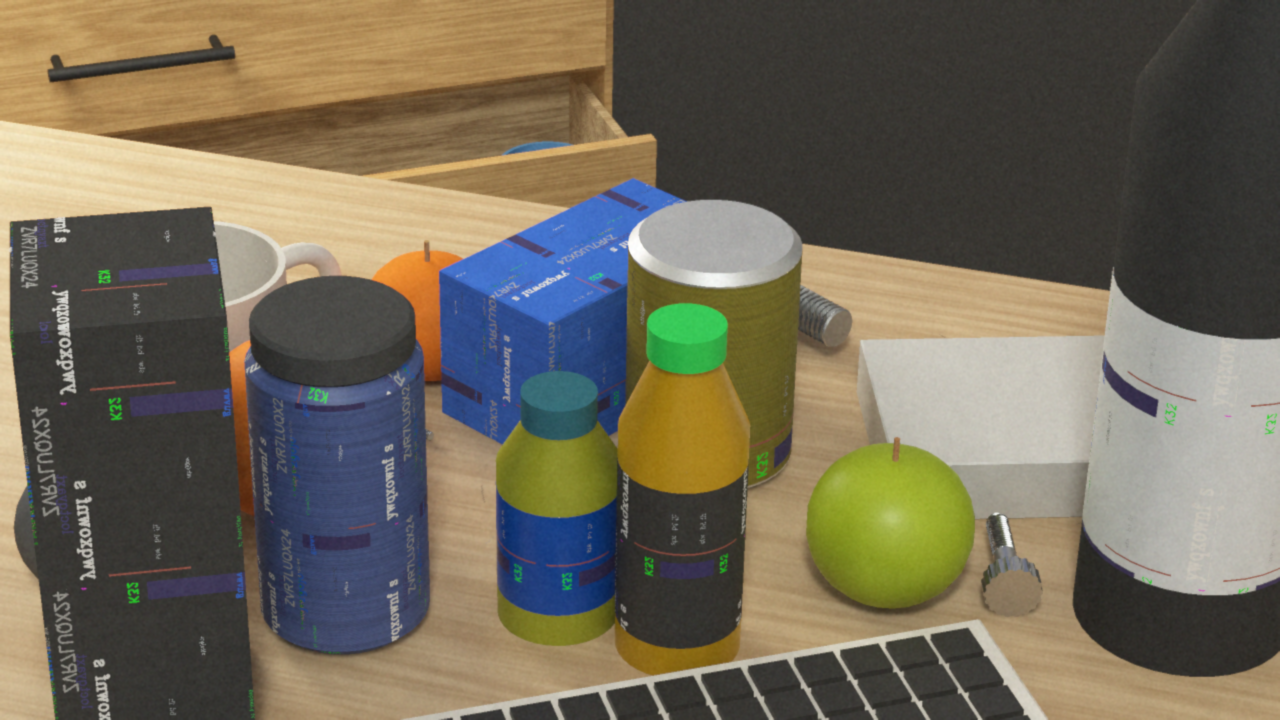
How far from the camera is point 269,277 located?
1208 mm

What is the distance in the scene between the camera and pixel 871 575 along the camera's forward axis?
42.14 inches

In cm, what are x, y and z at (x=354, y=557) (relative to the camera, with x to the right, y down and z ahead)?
(-11.0, 7.6, 103.8)

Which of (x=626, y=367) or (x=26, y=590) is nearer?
(x=26, y=590)

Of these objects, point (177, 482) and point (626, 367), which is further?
point (626, 367)

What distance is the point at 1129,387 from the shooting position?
1022 mm

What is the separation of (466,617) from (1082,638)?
0.249 meters

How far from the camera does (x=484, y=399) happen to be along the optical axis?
119.8 centimetres

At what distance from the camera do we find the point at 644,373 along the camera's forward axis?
1.015 metres

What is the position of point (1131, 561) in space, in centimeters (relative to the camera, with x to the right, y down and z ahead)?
(19.2, 7.9, 105.2)

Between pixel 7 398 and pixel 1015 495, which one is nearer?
pixel 1015 495

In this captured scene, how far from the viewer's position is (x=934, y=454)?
1.148 meters

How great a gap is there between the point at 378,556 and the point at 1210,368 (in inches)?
12.75

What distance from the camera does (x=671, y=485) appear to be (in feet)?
3.321

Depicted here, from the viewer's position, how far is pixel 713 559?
1.033m

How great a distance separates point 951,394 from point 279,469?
0.322 meters

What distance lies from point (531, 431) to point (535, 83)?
4.456 ft
